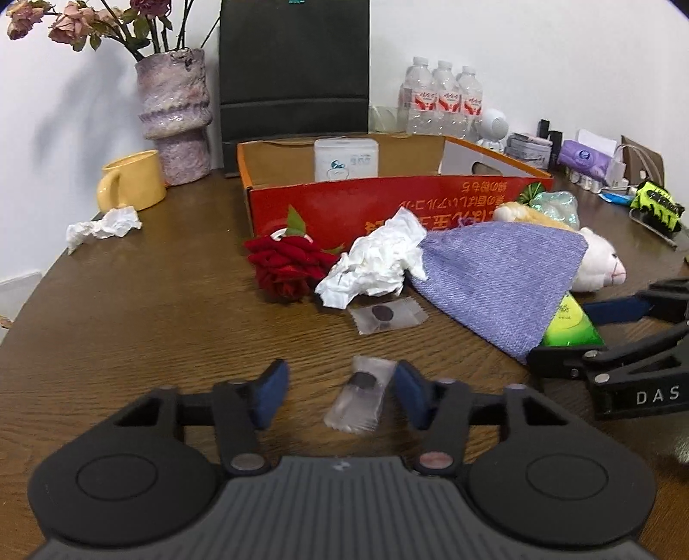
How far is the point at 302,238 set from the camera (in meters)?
0.196

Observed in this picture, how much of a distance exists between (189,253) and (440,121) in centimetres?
58.8

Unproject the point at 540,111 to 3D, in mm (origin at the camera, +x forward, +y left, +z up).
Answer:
(686, -563, 503)

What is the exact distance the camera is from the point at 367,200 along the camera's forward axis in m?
0.244

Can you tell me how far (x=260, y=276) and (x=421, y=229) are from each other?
0.391 feet

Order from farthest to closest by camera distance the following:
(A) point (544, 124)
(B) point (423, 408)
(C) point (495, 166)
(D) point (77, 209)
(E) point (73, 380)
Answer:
(A) point (544, 124) → (D) point (77, 209) → (C) point (495, 166) → (E) point (73, 380) → (B) point (423, 408)

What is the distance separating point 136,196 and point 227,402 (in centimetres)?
43.6

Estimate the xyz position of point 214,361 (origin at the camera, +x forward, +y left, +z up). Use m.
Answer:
(0.180, 0.077, -0.044)

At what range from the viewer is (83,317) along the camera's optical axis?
0.207 meters

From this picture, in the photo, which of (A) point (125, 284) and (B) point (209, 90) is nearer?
(A) point (125, 284)

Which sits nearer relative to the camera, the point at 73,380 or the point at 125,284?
the point at 73,380

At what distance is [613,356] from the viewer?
108 millimetres

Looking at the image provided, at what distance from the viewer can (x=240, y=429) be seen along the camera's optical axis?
2.79 inches

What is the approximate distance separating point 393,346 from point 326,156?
19.9 centimetres

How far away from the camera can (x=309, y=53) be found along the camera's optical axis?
0.428m

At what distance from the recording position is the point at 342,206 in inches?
9.47

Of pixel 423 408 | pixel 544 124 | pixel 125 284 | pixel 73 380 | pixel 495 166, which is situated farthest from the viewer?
pixel 544 124

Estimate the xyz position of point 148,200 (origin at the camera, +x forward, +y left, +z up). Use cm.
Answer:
(40.3, 28.8, 13.1)

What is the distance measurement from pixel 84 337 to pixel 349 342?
205mm

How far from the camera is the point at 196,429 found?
137 mm

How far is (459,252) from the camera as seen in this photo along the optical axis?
0.740 ft

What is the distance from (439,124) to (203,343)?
65.5 centimetres

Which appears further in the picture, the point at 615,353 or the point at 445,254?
the point at 445,254
